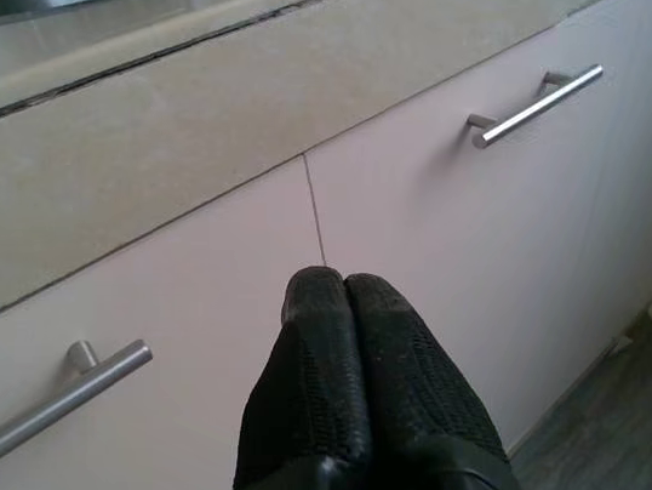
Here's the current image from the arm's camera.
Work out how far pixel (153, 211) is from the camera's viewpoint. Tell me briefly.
Looking through the camera, pixel (153, 211) is about 22.5 cm away.
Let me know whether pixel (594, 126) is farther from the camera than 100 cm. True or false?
False
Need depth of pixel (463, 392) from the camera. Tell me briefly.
The range from the camera to pixel (463, 392) is 6.4 cm.
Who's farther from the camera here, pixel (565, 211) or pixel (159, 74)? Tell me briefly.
Of pixel (565, 211) and pixel (159, 74), the one with the larger depth is pixel (565, 211).
